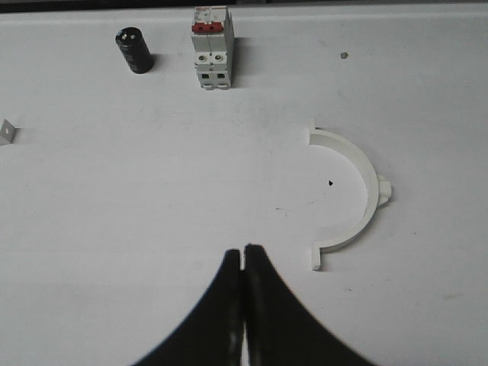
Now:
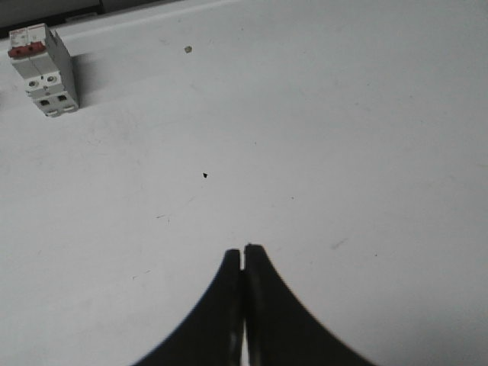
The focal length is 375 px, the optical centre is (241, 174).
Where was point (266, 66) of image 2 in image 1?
[421, 91]
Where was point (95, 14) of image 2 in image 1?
[264, 2]
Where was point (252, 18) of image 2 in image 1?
[418, 38]
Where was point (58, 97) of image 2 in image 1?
[217, 75]
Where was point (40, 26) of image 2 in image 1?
[223, 8]
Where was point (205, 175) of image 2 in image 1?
[330, 183]
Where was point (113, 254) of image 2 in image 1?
[230, 229]
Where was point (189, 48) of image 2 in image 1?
[345, 54]
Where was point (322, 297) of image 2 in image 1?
[420, 342]
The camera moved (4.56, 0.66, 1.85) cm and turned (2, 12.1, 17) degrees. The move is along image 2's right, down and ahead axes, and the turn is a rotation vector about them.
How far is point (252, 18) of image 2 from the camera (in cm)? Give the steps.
Same point in image 1: (418, 38)
Lens distortion: small
Corrected for the turn = (418, 38) rotated by (-2, -12.1, -17) degrees = (287, 29)
Shift in x = 287 - 252 = 35 px
Pixels from centre = 287 - 241 = 46 px
Depth = (focal length * move right - pixels from centre * move ahead) / shift = (375 * 4.56 - 46 * 1.85) / 35 = (1710 - 85.1) / 35 = 1624.9 / 35 = 46.4 cm
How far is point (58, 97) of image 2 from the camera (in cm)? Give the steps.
Same point in image 1: (217, 75)
Lens distortion: small
Corrected for the turn = (217, 75) rotated by (-2, -12.1, -17) degrees = (109, 108)
Shift in x = 109 - 58 = 51 px
Pixels from centre = 109 - 241 = -132 px
Depth = (focal length * move right - pixels from centre * move ahead) / shift = (375 * 4.56 - (-132) * 1.85) / 51 = (1710 - (-244.2)) / 51 = 1954.2 / 51 = 38.3 cm
